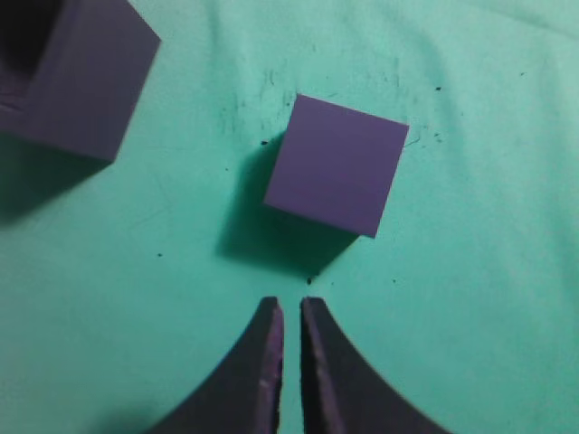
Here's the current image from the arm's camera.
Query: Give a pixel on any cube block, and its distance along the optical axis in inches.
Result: 337,165, 8.3 inches
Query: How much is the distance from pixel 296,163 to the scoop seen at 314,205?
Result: not in frame
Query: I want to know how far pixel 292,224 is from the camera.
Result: approx. 10.2 inches
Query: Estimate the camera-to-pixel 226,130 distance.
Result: approx. 10.4 inches
